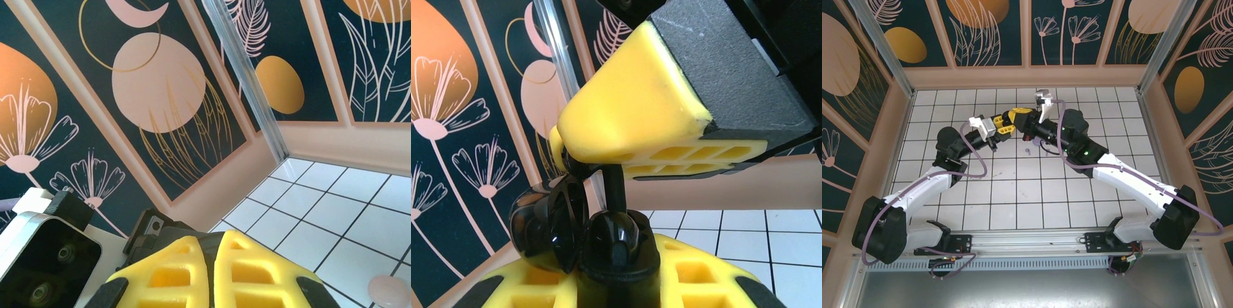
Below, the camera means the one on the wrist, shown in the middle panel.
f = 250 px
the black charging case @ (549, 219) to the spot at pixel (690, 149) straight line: 1.7 inches
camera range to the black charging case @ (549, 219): 2.4 inches
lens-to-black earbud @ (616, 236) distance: 2.4 inches
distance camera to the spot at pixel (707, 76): 2.6 inches
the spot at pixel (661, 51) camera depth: 2.5 inches
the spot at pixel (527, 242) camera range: 2.4 inches
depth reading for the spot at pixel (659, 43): 2.6 inches
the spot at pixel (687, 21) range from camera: 2.8 inches
